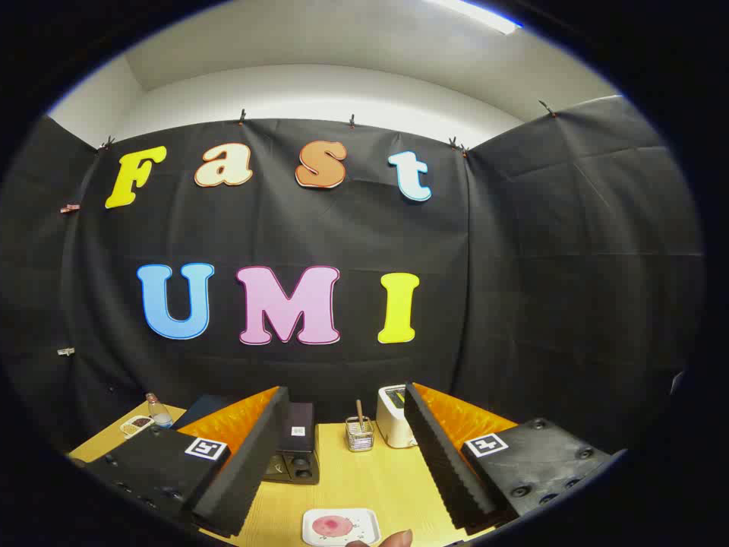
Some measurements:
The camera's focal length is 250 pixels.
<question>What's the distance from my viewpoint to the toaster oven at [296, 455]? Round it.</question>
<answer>Looks like 37cm.</answer>
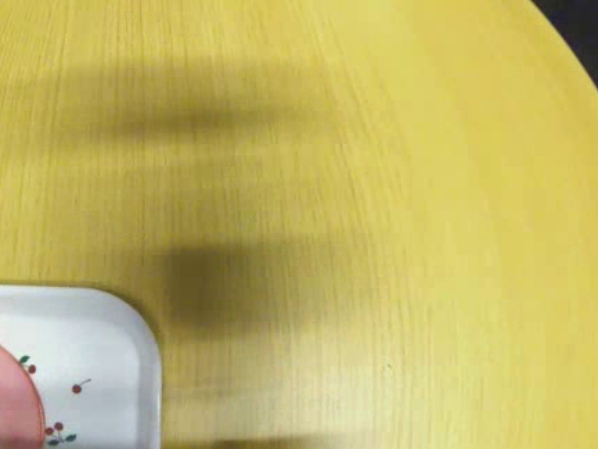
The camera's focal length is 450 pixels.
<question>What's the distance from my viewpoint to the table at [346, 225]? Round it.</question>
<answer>Looks like 20cm.</answer>
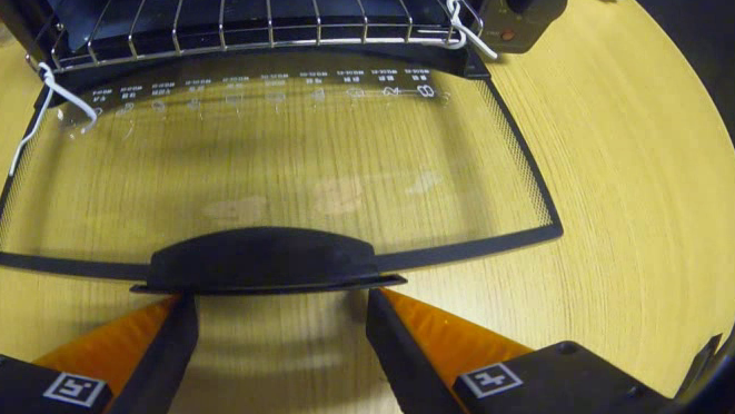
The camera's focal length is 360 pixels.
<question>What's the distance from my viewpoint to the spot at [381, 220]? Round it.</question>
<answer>Looks like 18cm.</answer>
